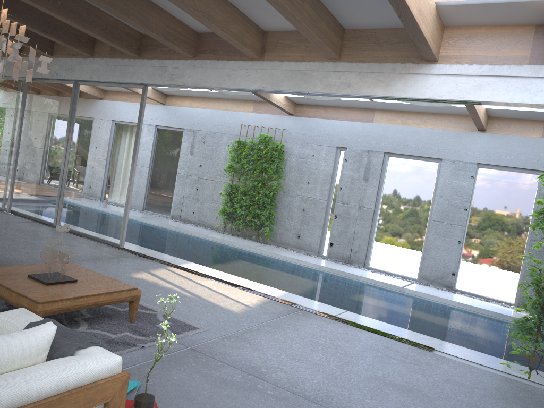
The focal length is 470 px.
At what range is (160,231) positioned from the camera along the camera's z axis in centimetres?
1085

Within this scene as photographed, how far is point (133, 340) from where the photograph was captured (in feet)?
13.3

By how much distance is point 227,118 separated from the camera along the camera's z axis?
12.0 m

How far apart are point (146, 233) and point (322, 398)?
738 centimetres

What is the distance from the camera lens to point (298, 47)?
19.9ft

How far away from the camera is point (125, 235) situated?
25.8ft

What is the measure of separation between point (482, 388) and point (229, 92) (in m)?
8.05

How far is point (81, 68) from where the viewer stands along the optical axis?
839 cm

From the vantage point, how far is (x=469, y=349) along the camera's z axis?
5.45m

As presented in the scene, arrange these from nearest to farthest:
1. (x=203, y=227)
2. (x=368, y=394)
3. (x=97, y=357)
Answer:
(x=97, y=357) < (x=368, y=394) < (x=203, y=227)

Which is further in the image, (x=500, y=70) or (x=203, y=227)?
(x=203, y=227)

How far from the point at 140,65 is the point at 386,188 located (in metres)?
5.40

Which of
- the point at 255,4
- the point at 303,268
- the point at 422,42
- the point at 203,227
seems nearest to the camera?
the point at 422,42

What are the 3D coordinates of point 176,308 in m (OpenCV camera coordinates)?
(-1.05, 1.15, 5.14)

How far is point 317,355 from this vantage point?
4.45 m

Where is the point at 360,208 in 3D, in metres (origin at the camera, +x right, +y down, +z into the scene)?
(1.90, 0.10, 10.06)

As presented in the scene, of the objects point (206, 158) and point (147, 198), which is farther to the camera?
point (147, 198)

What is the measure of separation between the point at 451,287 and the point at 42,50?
884 centimetres

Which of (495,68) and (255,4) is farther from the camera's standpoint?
(255,4)

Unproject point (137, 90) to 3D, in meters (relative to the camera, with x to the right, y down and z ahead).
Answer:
(-2.24, -1.89, 7.83)

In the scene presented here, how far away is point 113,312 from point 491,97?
4.42 meters

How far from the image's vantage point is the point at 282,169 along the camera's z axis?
10804 mm

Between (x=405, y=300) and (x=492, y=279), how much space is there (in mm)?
2118
